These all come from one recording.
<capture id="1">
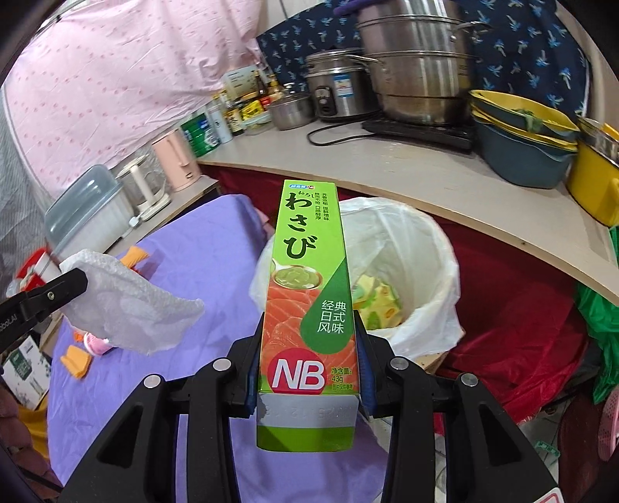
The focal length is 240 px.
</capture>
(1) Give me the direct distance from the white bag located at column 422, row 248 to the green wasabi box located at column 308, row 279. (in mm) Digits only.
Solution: 272
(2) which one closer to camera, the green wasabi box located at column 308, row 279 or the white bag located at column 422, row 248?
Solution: green wasabi box
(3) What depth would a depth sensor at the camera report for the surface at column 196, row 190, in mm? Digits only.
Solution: 785
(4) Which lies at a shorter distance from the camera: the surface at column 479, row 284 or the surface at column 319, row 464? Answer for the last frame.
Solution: surface at column 319, row 464
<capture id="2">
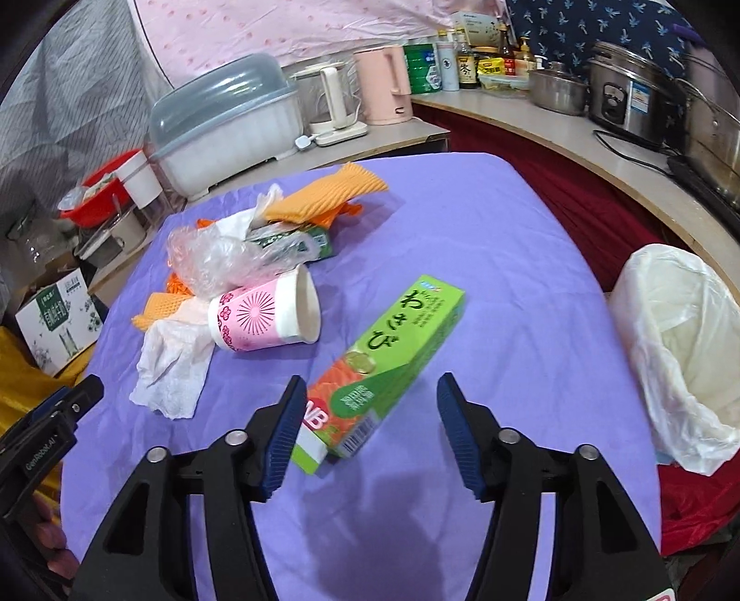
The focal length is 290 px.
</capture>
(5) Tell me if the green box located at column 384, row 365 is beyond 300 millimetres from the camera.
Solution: No
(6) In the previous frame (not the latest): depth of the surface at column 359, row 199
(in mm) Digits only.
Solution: 370
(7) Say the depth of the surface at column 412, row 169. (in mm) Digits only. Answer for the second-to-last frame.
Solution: 386
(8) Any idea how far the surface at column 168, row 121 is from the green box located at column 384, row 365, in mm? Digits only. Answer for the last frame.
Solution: 757
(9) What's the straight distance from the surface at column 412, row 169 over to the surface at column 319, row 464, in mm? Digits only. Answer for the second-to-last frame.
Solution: 455
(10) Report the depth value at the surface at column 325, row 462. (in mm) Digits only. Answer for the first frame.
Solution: 166
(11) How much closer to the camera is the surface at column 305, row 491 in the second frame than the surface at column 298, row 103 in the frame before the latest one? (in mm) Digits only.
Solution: 561
